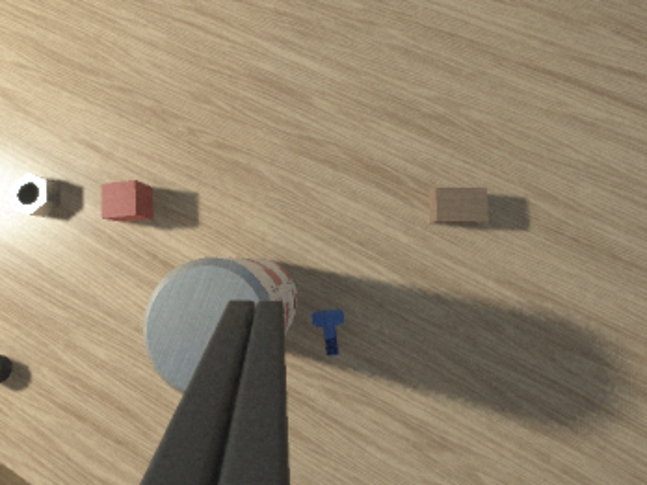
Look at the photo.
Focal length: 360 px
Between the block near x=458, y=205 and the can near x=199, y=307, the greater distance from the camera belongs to the block.
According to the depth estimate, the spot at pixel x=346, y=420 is 29.2 cm from the camera.
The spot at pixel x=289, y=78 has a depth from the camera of 30.3 cm.
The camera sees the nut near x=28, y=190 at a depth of 29.7 cm.
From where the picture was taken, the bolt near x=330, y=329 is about 27.8 cm away.
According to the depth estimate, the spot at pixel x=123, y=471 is 29.4 cm from the camera.
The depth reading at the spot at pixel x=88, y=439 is 29.5 cm.
